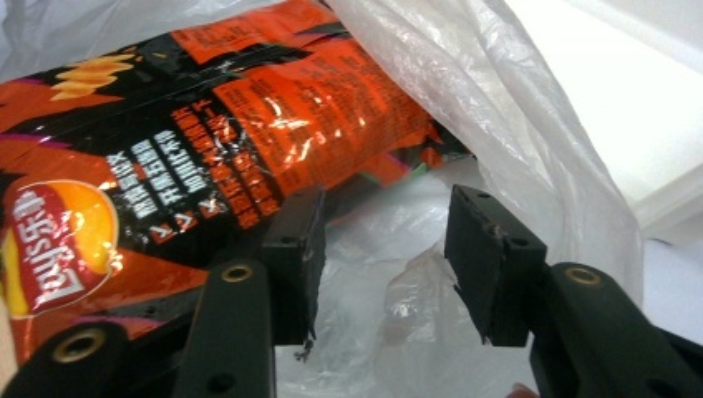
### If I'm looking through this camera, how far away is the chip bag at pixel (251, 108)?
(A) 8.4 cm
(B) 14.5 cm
B

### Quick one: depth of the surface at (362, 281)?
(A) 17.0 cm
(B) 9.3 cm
A

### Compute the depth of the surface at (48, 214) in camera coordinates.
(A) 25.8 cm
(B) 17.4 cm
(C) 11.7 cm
C

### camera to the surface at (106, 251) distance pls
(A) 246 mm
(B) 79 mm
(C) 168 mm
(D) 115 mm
D

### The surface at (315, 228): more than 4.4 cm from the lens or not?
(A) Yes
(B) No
A

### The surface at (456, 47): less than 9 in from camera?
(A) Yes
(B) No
A

